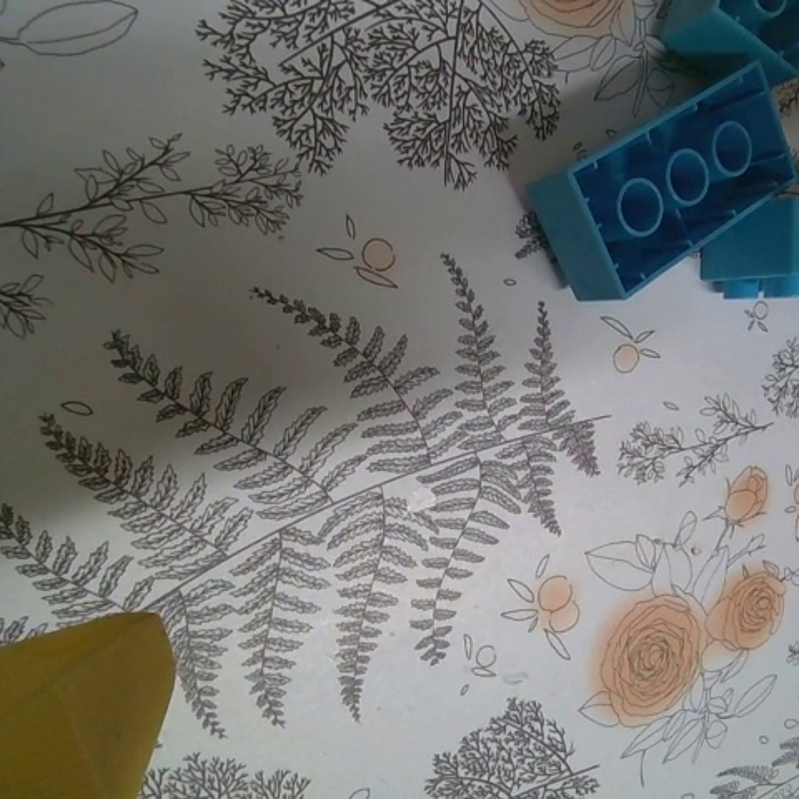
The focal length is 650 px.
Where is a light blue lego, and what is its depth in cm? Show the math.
Pixel: (643, 203)
Opposite edges: (555, 254), (781, 130)
Apparent span = √((781 − 555)² + (254 − 130)²) = 258 px
Actual span ≈ 6.6 cm
Distance from the camera = focal length × actual span / apparent span = 650 × 6.6 / 258 = 16.6 cm
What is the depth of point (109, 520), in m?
0.13
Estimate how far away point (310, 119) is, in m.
0.14
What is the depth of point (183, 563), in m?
0.14
